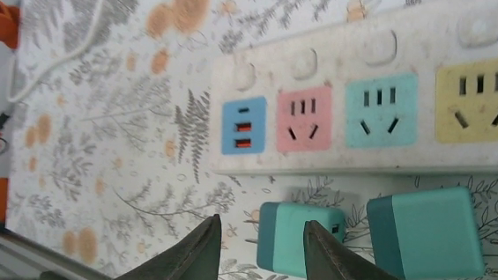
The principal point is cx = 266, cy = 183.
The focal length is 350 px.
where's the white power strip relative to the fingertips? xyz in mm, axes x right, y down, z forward 56, -56, 17
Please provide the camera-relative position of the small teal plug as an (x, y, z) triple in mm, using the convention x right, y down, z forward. 17, 30, 194
